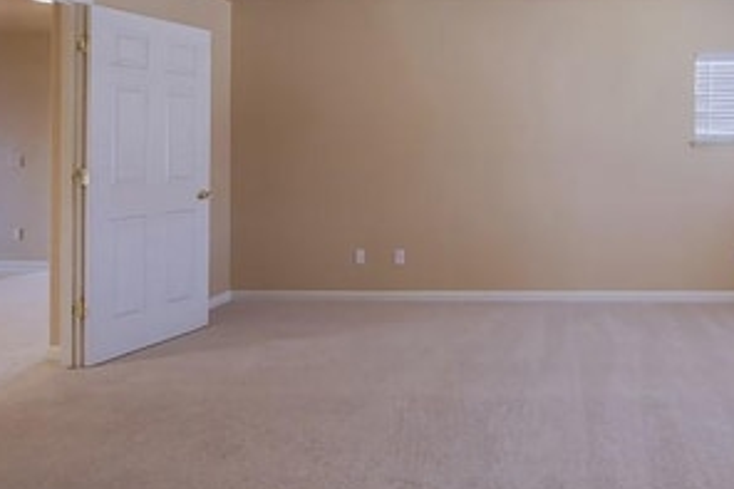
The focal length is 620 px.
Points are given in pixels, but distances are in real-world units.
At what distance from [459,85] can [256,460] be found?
3.34m

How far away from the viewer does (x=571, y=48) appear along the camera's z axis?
4765mm

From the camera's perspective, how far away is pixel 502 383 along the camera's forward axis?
11.3 feet

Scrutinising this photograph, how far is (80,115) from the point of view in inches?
157

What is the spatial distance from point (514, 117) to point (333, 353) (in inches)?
93.3

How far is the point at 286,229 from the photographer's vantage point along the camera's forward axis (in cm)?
555

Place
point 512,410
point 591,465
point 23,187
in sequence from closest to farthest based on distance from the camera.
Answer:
point 591,465
point 512,410
point 23,187

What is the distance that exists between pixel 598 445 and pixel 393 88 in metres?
3.39

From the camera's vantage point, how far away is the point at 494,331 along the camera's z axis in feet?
14.3

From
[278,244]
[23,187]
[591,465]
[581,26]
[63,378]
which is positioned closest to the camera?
[591,465]

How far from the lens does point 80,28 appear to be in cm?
395

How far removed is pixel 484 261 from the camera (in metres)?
5.18

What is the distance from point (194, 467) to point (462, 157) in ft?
10.4

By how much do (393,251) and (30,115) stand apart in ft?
15.5

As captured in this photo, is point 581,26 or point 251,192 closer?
point 581,26

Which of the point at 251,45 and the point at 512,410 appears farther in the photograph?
the point at 251,45

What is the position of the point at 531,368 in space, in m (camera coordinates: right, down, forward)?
(1.00, 0.71, 3.62)

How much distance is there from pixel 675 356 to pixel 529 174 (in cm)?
193

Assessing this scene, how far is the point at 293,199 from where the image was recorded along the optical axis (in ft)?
18.1

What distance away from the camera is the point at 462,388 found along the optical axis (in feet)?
11.2

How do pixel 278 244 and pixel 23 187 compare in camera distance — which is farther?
pixel 23 187

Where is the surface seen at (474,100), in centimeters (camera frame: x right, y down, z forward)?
(93, -121, 501)

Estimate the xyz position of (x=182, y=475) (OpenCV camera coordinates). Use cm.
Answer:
(-67, 88, 275)
